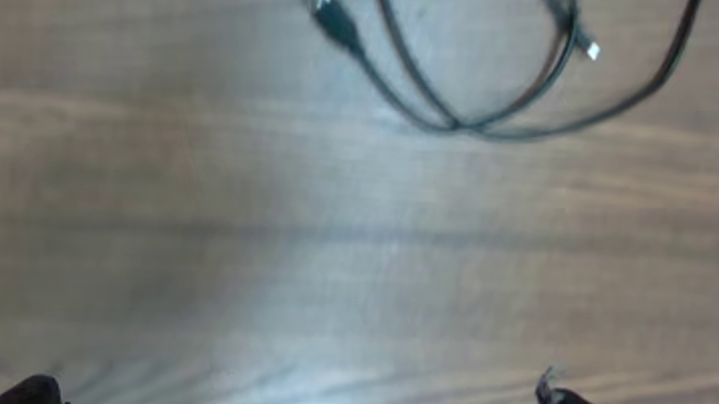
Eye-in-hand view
Distance between point (570, 342) and point (600, 394) please
(in millimetres)
44 millimetres
the camera and point (570, 342) less than 1000 millimetres apart? (yes/no)
Yes
Is point (600, 394) at a shallower depth than point (126, 128)? (yes/no)
No
